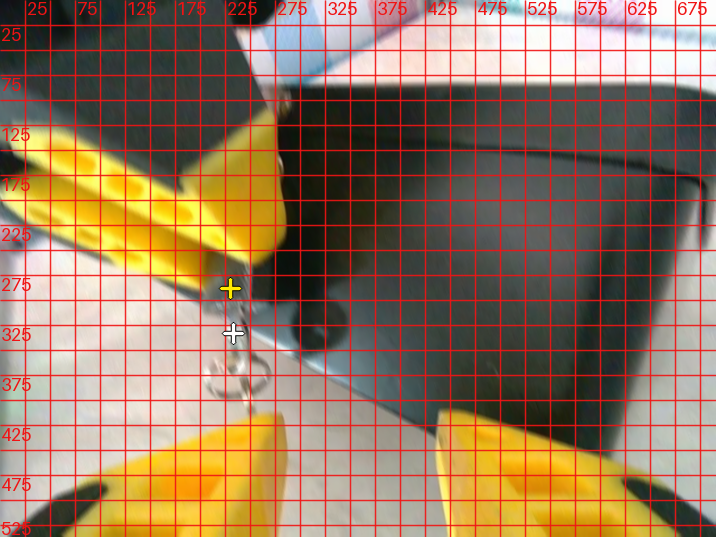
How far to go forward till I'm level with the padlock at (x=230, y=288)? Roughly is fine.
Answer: 5 centimeters.
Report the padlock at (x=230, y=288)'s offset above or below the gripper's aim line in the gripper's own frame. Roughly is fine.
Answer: Up 1 centimeter.
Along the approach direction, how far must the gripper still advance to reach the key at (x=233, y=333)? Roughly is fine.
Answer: 4 centimeters.
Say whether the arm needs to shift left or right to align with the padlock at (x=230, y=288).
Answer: Left.
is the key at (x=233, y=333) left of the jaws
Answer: Yes.
